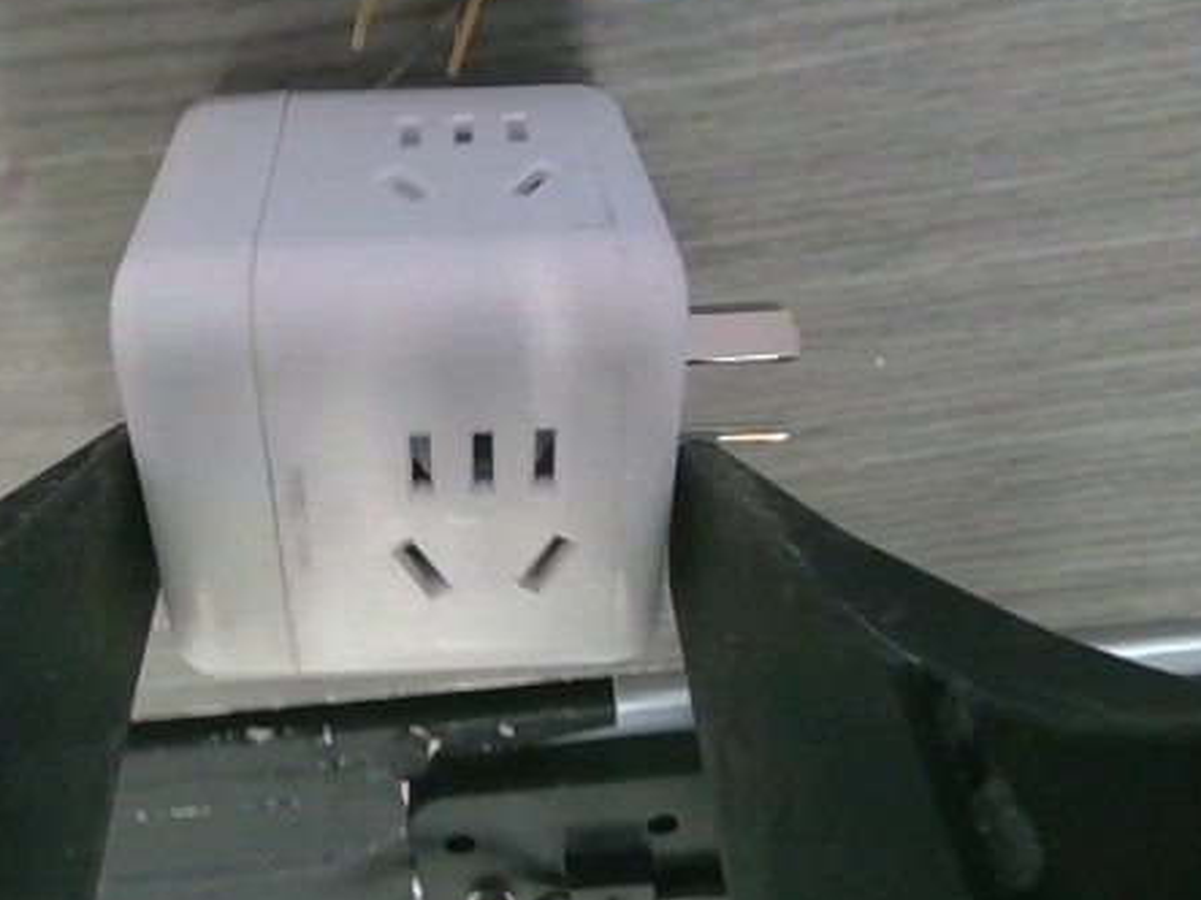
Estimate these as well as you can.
For a person standing where the camera is and facing the same way, which hand, left or right, is farther from the white adapter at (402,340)?
right
If the photo were mistakenly rotated 180 degrees and then flipped top-to-bottom, which side of centre would the white adapter be on, left or right?
right
